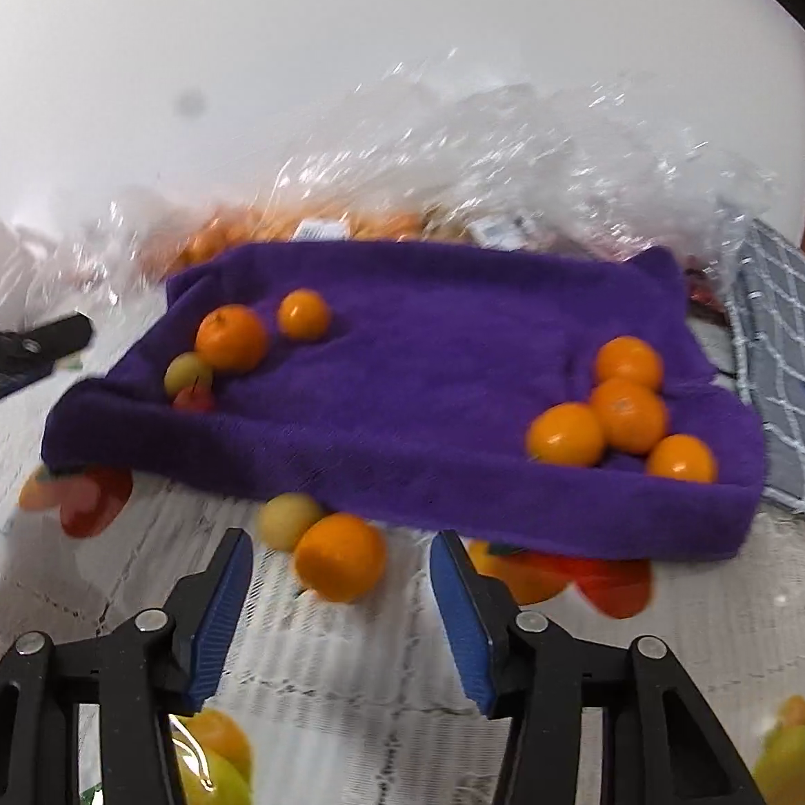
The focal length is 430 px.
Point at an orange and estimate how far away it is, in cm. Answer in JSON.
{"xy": [341, 552], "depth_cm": 13.9}
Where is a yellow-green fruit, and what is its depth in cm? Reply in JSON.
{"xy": [284, 521], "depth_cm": 15.6}
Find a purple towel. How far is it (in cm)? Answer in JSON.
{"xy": [403, 418], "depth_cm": 21.0}
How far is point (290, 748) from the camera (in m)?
0.11
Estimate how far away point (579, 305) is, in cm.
26.1
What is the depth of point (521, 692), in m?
0.06
